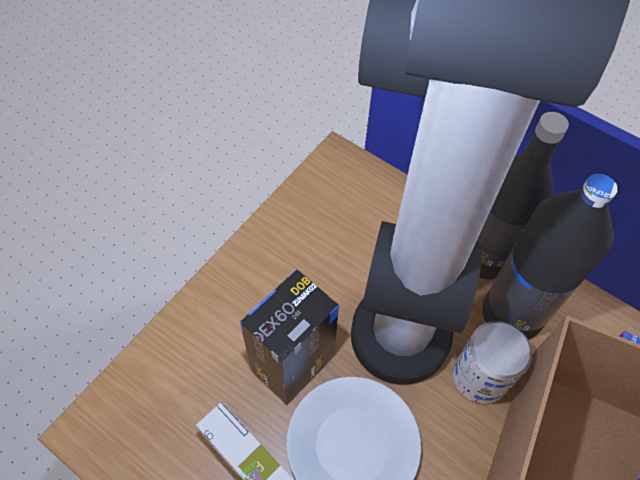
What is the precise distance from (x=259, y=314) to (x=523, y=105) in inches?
15.07

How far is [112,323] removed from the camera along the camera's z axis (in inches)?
64.42

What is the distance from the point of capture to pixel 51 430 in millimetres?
802

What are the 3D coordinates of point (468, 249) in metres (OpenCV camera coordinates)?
(0.140, 0.009, 0.598)

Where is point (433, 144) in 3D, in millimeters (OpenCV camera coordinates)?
(86, -72, 480)

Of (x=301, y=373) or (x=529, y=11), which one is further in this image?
(x=301, y=373)

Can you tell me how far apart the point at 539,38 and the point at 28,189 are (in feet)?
5.821

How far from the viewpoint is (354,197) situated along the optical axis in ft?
3.243

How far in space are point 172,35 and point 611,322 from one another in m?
1.773

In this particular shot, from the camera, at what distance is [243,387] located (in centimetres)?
83.4

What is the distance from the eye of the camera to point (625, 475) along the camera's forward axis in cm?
78.4

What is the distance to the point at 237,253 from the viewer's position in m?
0.935

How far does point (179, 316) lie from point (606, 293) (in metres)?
0.611

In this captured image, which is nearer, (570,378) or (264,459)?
(264,459)

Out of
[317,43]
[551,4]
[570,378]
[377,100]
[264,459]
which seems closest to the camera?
[551,4]

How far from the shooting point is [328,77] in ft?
6.831

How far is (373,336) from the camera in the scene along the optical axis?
836mm
